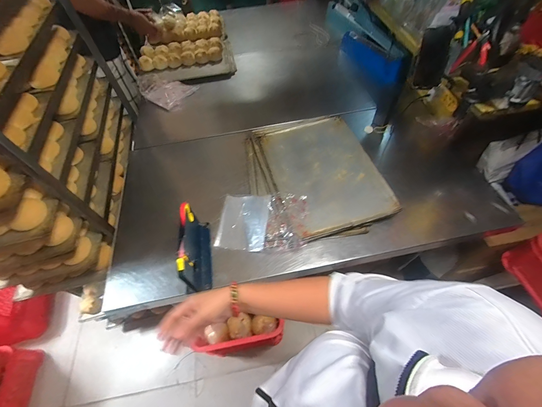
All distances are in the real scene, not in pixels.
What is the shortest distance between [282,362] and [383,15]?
1.70 m

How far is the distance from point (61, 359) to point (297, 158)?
1.47 meters

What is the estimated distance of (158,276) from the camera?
2.340 ft

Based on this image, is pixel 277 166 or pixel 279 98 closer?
pixel 277 166

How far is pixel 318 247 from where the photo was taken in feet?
2.44

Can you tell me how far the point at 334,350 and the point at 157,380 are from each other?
1.25m

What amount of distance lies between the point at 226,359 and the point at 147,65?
151.3cm

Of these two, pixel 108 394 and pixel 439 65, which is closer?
pixel 439 65

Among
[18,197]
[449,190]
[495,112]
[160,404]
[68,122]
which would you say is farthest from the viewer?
[160,404]

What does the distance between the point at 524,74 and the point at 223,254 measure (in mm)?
964

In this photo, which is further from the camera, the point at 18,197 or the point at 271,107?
the point at 271,107

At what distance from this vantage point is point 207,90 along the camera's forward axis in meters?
1.29

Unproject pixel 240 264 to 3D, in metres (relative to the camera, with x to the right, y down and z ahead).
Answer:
(-0.086, 0.174, 0.721)

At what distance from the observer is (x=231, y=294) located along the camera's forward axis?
0.46 meters

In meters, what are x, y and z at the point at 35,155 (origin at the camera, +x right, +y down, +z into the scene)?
(-0.658, -0.135, 0.712)

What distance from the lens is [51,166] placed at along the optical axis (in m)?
0.73

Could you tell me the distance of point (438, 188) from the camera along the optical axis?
103.4cm

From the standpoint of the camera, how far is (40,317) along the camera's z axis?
126.6 cm

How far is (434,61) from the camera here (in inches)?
31.11

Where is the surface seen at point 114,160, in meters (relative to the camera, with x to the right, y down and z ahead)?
(-0.661, -0.183, 1.074)

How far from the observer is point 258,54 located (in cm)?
140.6

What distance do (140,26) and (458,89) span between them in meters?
1.49

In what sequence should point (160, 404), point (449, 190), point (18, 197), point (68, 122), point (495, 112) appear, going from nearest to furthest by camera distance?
point (18, 197) → point (495, 112) → point (68, 122) → point (449, 190) → point (160, 404)
